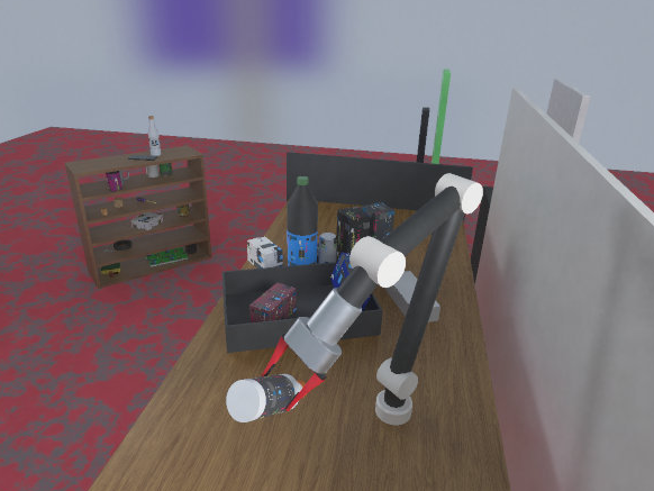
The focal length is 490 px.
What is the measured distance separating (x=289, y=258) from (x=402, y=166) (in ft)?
2.338

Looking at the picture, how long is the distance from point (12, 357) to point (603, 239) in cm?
259.0

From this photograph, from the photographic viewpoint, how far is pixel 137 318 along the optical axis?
8.858ft

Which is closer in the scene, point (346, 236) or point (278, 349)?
point (278, 349)

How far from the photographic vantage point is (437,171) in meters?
1.896

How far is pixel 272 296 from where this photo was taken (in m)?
1.254

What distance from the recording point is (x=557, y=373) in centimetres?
97.6

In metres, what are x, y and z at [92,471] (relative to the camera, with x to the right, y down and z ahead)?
(-0.875, 0.844, 1.834)

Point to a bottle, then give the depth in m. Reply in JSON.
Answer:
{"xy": [262, 397], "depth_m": 0.683}

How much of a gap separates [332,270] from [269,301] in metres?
0.258

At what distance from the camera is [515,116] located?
1.640 m

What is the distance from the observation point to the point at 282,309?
1249 millimetres

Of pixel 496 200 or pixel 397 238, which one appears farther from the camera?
pixel 496 200

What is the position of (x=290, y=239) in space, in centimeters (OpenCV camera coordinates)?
(-10.5, -1.6, 140.6)

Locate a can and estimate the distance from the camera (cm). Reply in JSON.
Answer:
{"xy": [327, 247], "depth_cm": 142.4}

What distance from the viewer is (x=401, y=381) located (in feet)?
3.040

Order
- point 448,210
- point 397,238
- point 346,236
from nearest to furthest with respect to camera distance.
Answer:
point 397,238
point 448,210
point 346,236

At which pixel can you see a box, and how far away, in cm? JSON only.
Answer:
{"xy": [264, 253], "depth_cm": 146.1}

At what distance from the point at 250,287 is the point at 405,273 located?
1.469 ft

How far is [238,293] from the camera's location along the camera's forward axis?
4.546 feet
